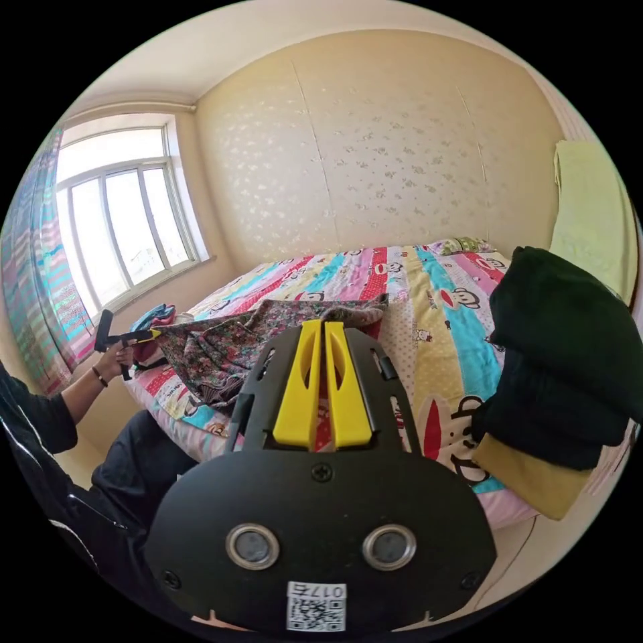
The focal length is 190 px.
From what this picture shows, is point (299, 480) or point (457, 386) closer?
point (299, 480)

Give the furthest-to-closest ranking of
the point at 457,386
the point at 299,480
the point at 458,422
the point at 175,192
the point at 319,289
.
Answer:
the point at 175,192 → the point at 319,289 → the point at 457,386 → the point at 458,422 → the point at 299,480

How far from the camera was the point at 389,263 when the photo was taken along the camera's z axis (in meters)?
1.191

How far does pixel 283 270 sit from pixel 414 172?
144.6cm

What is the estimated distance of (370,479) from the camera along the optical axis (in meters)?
0.042

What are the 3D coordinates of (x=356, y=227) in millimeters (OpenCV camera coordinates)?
(328, -916, 1574)

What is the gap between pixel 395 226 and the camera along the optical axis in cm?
145.1

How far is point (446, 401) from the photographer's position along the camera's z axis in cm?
33.7

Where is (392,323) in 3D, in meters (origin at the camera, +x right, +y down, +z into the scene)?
(0.245, -0.014, 0.620)

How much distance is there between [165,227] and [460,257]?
2866 mm

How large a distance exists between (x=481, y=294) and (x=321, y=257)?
1.384m

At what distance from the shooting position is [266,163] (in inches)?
56.48

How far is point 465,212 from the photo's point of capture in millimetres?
1137

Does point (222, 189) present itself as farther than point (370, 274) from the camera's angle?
Yes

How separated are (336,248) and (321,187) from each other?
0.605 meters

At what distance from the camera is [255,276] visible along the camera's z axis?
171.7 cm

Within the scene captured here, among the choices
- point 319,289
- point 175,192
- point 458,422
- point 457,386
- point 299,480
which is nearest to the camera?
point 299,480

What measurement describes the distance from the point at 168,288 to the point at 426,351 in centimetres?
211.8

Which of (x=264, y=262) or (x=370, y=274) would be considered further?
(x=264, y=262)

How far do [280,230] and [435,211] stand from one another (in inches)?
59.50

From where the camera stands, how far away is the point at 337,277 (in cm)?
119.6

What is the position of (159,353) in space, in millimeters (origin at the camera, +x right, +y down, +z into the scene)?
(-762, 126, 685)

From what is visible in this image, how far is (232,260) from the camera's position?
7.288 ft
